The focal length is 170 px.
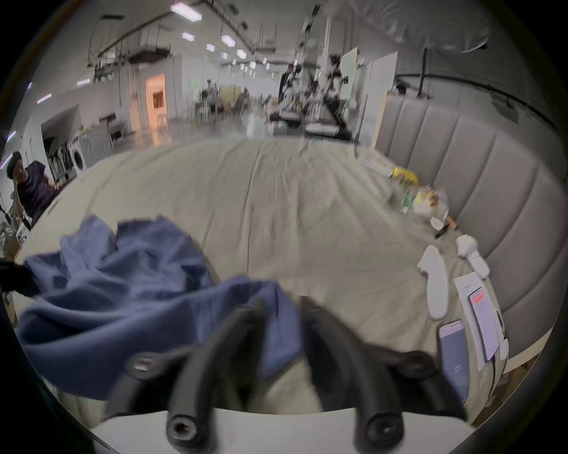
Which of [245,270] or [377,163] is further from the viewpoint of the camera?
[377,163]

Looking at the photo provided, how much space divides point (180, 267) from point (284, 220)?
191 mm

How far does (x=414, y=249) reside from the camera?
270 millimetres

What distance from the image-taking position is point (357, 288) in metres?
0.21

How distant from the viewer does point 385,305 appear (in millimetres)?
191

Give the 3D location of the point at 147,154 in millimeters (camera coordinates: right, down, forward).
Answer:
(-684, -363, 602)

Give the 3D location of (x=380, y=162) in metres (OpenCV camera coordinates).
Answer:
(0.423, -0.287, 0.627)

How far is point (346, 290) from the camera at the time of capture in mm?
209

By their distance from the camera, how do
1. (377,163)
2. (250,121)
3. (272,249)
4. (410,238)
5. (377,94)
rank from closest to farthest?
(272,249) < (410,238) < (377,163) < (377,94) < (250,121)

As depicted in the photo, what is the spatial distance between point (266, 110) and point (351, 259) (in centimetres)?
668.6

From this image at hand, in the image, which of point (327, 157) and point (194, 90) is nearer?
point (327, 157)

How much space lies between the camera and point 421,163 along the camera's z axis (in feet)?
1.52

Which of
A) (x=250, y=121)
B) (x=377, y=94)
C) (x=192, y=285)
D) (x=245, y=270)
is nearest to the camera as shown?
(x=192, y=285)

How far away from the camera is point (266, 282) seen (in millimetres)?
194

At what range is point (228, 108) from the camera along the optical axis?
5.12 m

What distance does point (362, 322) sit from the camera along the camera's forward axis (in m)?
0.17

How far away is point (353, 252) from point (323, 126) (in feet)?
7.94

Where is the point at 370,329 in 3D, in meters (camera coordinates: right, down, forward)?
(0.108, 0.128, 0.168)

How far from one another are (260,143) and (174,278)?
66.5 centimetres

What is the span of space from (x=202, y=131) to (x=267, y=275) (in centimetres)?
440.7

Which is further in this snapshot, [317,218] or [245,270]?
[317,218]

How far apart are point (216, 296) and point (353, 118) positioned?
12.953ft

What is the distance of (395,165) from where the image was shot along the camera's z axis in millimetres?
622
